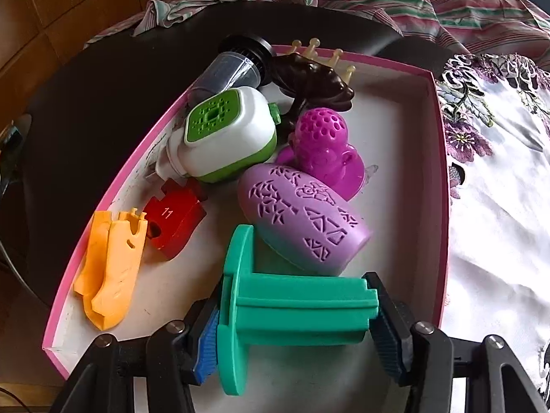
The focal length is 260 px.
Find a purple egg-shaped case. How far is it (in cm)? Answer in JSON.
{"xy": [305, 225], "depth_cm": 11.2}
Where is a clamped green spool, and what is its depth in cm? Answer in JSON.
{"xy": [296, 309], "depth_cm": 8.7}
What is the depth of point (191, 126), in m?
0.134
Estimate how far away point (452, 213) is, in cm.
14.6
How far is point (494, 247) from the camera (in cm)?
13.4
